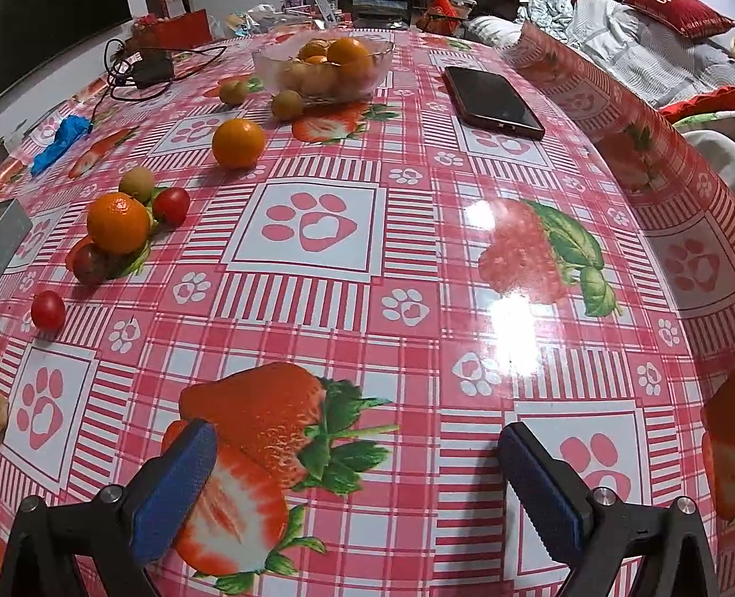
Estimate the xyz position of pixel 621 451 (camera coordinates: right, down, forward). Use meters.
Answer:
(0.109, 0.062, 0.102)

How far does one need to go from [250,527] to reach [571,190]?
266 mm

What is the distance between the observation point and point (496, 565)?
8.1cm

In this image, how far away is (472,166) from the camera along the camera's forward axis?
0.206 meters

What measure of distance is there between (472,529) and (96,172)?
14.38 inches

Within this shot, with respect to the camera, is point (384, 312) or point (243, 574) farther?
point (384, 312)

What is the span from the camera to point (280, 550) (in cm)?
8.4

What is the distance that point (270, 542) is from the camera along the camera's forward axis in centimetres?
8.5

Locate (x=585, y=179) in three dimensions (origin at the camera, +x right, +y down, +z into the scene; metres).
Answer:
(0.169, -0.096, 0.211)

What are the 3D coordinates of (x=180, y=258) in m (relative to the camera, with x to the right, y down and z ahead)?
(-0.095, -0.022, 0.153)

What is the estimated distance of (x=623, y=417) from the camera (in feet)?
0.361

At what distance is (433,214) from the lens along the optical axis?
0.173m

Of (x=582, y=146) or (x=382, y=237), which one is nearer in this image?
(x=382, y=237)

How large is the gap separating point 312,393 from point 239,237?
9.0 centimetres

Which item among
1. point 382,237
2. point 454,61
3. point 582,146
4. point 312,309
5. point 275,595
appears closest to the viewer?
point 275,595

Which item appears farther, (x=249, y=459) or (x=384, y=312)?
(x=384, y=312)

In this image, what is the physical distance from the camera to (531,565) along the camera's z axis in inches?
3.15

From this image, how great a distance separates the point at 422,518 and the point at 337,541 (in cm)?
2.9

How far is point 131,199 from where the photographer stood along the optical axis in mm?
142

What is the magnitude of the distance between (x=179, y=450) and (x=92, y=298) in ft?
0.405

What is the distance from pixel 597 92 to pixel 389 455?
0.410 meters

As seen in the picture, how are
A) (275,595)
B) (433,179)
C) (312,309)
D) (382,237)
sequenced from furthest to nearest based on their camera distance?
(433,179) > (382,237) > (312,309) > (275,595)

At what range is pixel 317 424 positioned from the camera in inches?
4.35
